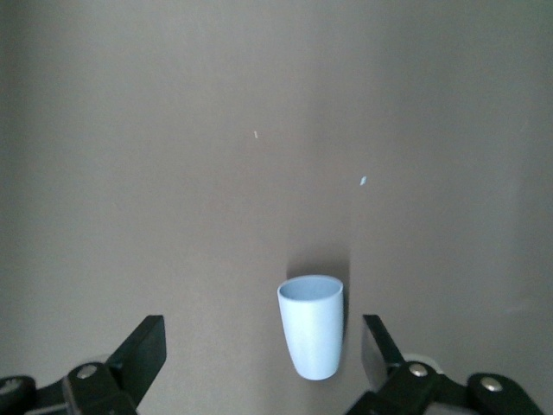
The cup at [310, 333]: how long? 0.129 meters.
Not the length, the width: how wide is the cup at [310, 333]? 0.073 meters.
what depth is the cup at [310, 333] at 0.390 meters.
